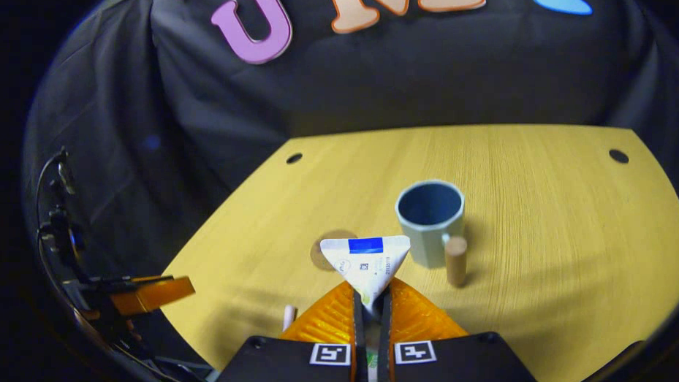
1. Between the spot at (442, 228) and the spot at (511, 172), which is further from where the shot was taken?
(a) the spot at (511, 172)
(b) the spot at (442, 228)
(a)
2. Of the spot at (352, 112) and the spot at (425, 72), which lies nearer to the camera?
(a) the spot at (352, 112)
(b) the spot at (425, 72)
(b)
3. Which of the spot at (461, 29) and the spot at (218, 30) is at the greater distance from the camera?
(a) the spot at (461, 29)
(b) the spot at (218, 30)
(b)
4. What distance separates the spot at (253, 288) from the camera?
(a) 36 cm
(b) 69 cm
(a)
